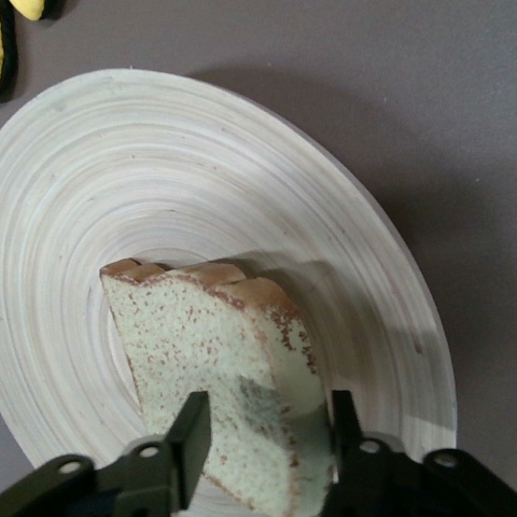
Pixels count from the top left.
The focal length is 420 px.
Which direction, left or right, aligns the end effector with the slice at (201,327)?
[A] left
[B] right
A
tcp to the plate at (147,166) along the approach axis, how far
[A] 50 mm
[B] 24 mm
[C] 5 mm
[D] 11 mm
A
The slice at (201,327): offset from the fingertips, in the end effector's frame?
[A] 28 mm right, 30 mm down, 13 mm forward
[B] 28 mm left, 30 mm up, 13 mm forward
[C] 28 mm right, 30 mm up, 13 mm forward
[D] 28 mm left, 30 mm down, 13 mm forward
B
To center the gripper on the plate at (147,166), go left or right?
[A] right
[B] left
B
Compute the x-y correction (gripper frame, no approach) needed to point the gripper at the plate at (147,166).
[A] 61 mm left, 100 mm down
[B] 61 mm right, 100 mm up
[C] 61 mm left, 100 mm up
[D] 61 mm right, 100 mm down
C
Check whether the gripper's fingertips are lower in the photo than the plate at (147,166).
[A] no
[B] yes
B
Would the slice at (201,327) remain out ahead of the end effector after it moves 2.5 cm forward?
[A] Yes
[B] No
B
